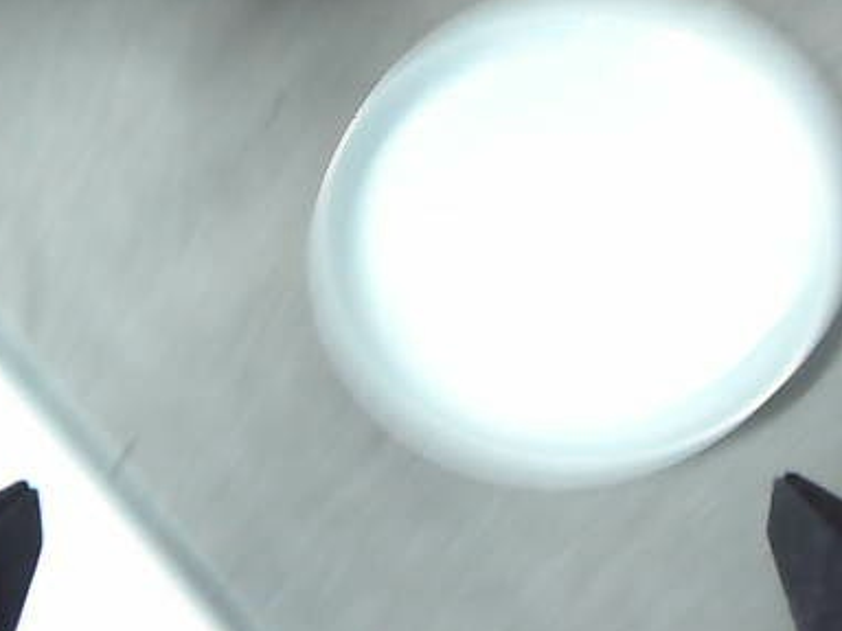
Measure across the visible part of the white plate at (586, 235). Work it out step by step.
True size ~ 18.4 cm
Edge pixels: (407, 56), (758, 407)
Size in the image = sqrt((758 - 407)**2 + (407 - 56)**2) = 496 px
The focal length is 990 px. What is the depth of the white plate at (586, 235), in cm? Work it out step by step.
Depth = focal length * true size / size in the image = 990 * 18.4 / 496 = 36.7 cm
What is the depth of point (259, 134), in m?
0.419
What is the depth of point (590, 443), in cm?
32.9
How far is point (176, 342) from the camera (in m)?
0.398
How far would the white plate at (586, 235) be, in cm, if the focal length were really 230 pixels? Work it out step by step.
Depth = focal length * true size / size in the image = 230 * 18.4 / 496 = 8.5 cm
